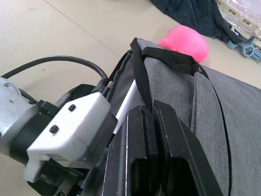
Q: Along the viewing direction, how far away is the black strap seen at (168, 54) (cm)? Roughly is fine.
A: 13 cm
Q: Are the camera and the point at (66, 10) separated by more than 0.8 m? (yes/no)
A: No
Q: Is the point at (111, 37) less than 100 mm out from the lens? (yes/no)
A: No
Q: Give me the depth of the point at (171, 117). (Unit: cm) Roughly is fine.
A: 7 cm
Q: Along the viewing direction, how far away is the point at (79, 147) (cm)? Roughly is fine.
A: 9 cm
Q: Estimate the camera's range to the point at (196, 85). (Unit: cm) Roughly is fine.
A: 12 cm
